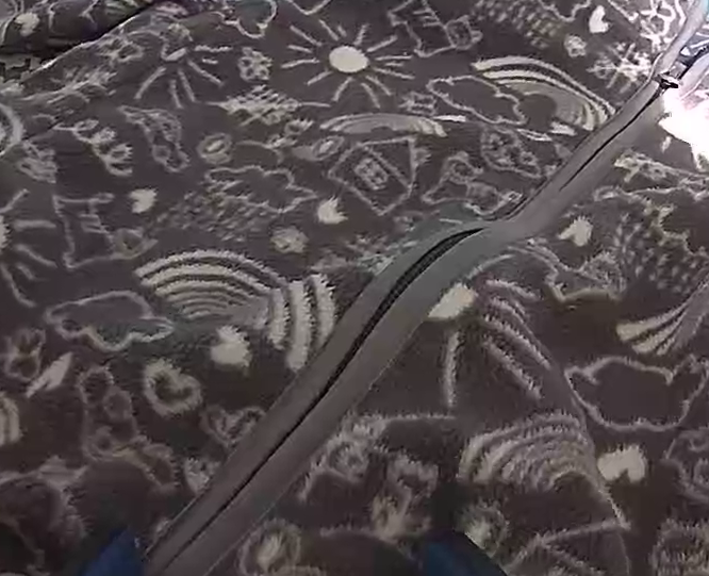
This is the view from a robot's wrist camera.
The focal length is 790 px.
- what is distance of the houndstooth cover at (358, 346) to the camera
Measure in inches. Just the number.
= not in this picture
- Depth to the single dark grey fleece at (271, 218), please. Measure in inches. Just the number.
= 9.6
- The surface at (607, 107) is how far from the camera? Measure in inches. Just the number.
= 12.4
